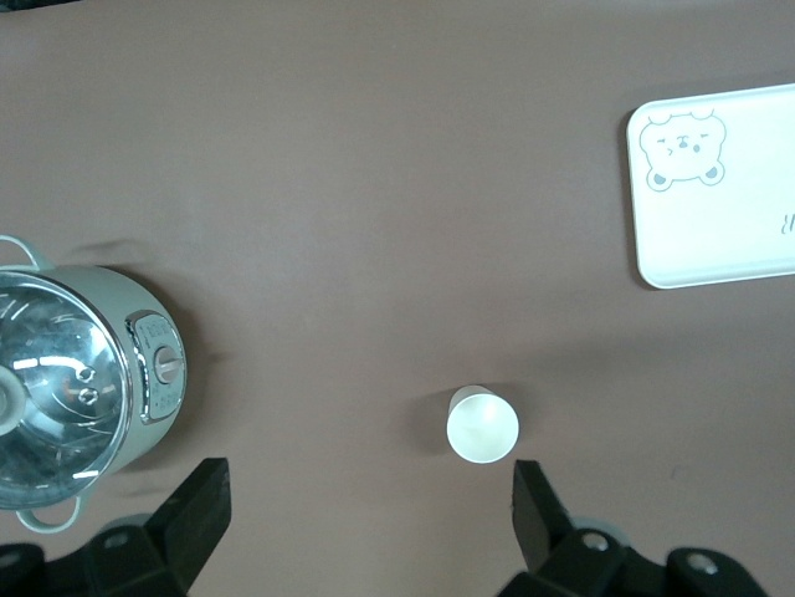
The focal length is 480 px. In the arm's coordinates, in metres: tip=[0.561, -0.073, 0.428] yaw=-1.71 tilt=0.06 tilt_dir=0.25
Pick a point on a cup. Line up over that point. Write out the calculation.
Cup: at (481, 422)
Spot straight below the gripper: (401, 341)
Gap right in the picture ≈ 0.086 m
Gap up in the picture ≈ -0.079 m
Picture right, in the arm's axes = (cos(yaw), sin(yaw)) = (cos(-1.71), sin(-1.71)) = (-0.139, -0.990)
Picture up, in the arm's axes = (-sin(yaw), cos(yaw)) = (0.990, -0.139)
Move = gap right × picture right + gap up × picture up = 0.086 × (-0.139, -0.990) + (-0.079) × (0.990, -0.139) = (-0.090, -0.074) m
New position = tip + move = (0.561, -0.073) + (-0.090, -0.074) = (0.471, -0.147) m
Length of the move = √((-0.090)² + (-0.074)²) = 0.117 m
Lined up to begin with (within 0.02 m)? 0.117 ≥ 0.02, so no
